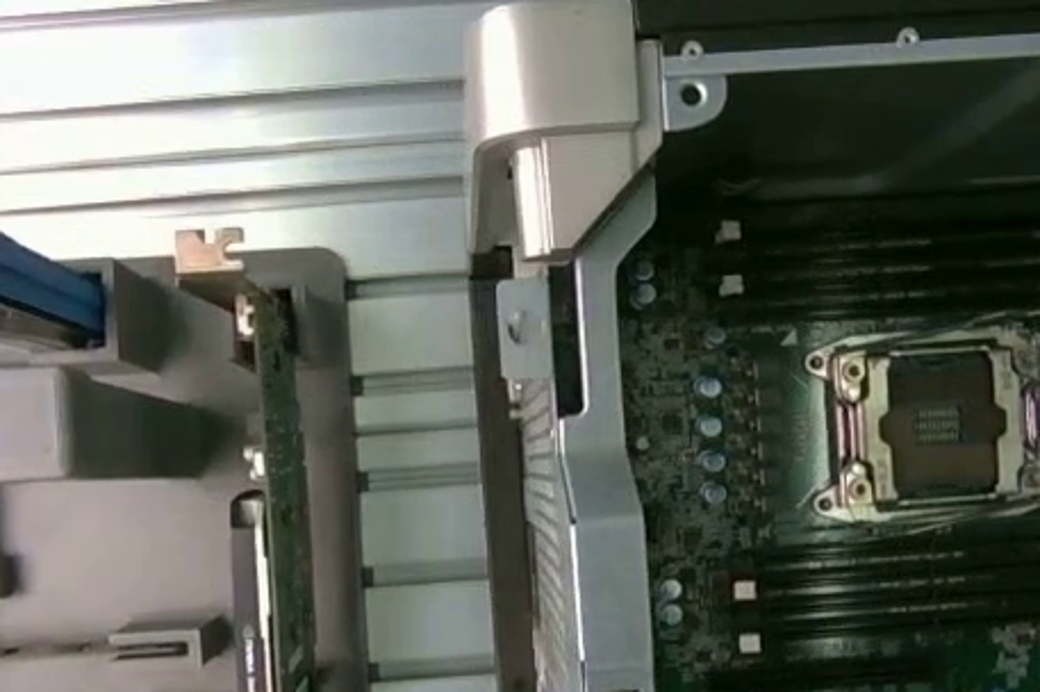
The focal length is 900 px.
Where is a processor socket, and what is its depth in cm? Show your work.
Pixel: (936, 410)
Edges: (929, 335), (941, 519)
Apparent size = sqrt((941 - 929)^2 + (519 - 335)^2) = 184 px
Real size: about 7.3 cm
Distance = focal length * real size / apparent size = 900 * 7.3 / 184 = 35.7 cm
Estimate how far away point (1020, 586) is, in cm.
35.5
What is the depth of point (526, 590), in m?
0.35
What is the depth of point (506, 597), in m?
0.36
